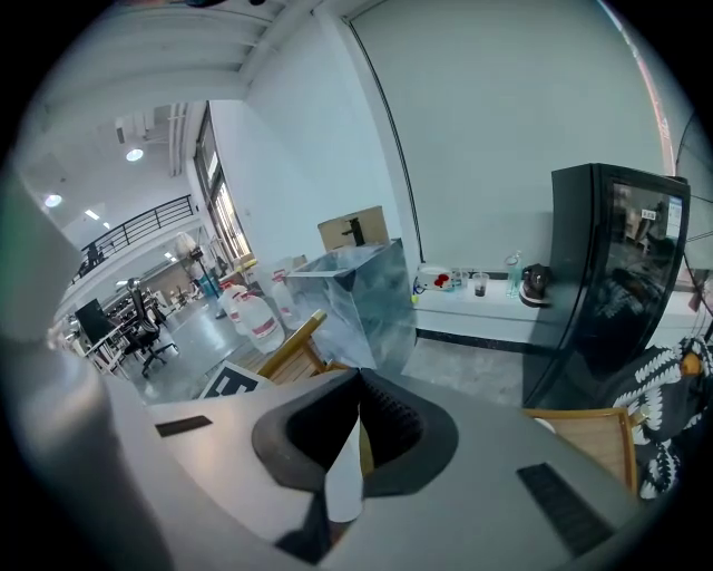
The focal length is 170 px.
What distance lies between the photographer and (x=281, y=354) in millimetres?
311

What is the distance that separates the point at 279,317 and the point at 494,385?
1.743 meters

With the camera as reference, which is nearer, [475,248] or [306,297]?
[306,297]

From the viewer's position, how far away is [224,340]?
1551mm

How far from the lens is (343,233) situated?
0.919 metres

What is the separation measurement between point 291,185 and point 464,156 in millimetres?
1305

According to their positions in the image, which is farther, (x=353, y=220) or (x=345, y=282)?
(x=353, y=220)

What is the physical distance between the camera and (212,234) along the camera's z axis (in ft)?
12.892

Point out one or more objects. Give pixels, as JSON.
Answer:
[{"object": "thin white strip", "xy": [341, 491]}]

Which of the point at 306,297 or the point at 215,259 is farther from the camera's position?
the point at 215,259

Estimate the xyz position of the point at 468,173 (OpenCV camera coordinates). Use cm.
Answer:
(60.7, -64.2, 73.7)

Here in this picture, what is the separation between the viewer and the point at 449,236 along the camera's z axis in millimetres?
989

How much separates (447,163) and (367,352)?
44.43 inches

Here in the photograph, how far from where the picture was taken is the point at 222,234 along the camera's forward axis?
3.753 metres

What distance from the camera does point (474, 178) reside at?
0.735 meters

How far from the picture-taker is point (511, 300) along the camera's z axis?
2.514 ft

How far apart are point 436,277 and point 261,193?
192.9 cm

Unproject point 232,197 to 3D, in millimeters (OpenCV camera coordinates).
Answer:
(-1982, -1390, 2039)
